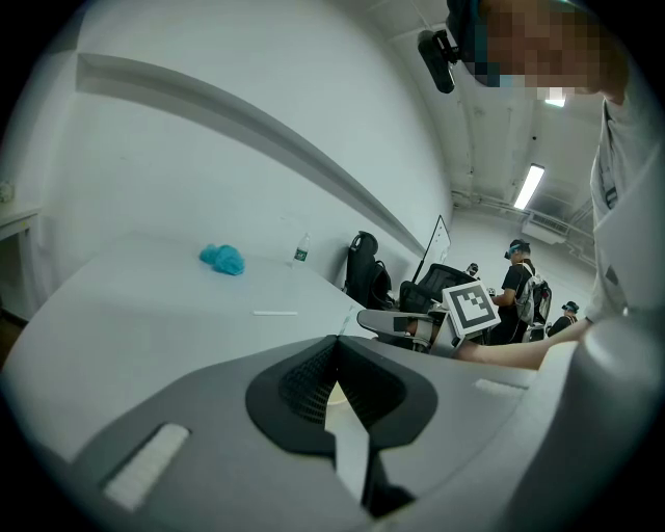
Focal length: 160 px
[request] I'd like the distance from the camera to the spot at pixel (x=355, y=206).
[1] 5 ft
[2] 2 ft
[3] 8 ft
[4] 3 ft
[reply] [1]
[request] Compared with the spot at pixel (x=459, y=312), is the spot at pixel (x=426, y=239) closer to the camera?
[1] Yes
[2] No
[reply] [2]
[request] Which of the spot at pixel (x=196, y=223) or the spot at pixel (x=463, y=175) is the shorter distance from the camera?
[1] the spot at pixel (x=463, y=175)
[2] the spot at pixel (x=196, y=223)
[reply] [2]
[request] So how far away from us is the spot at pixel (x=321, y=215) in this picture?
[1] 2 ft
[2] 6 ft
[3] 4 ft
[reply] [3]
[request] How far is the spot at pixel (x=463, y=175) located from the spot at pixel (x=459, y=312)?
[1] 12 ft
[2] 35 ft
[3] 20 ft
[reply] [1]
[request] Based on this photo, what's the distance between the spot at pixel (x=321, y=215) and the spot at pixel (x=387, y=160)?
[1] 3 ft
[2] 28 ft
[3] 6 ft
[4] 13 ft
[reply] [1]
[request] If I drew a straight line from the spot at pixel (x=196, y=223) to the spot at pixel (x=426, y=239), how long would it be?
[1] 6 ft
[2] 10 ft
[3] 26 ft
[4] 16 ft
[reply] [2]
